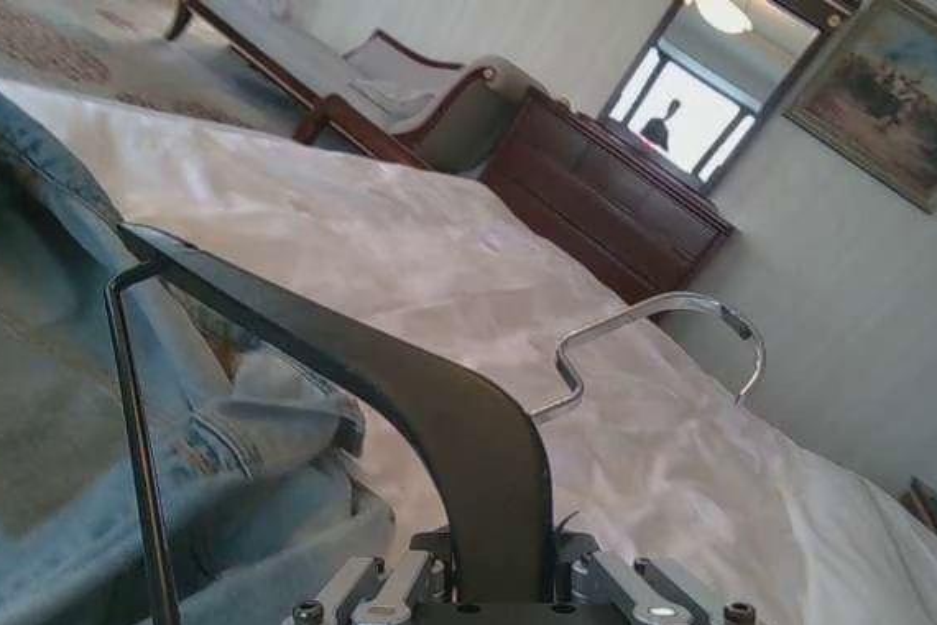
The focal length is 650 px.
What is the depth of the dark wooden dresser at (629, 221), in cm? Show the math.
Real span ≈ 111.3 cm
Edge pixels: (510, 131), (696, 272)
Span in the image = √((696 − 510)² + (272 − 131)²) = 233 px
Depth = focal length × real span ÷ span in the image = 650 × 111.3 ÷ 233 = 310.5 cm
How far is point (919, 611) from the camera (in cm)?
85.1
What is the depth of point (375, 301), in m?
0.79
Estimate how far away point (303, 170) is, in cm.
103.9
